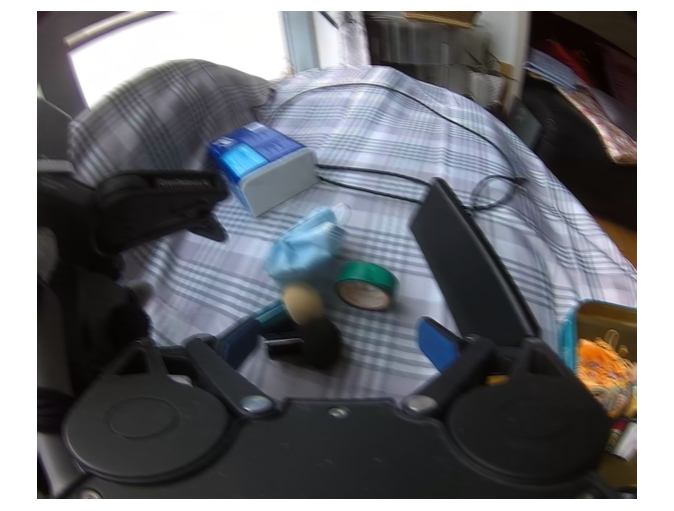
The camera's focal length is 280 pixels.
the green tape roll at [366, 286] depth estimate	8.8in
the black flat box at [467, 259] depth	8.0in
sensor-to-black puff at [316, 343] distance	7.8in
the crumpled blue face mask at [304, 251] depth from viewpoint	8.3in
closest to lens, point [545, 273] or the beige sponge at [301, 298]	the beige sponge at [301, 298]
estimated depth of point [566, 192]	14.4in
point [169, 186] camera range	4.9in
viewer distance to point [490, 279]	7.1in
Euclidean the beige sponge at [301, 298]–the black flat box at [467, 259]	5.2in
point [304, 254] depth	8.3in
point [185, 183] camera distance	5.2in
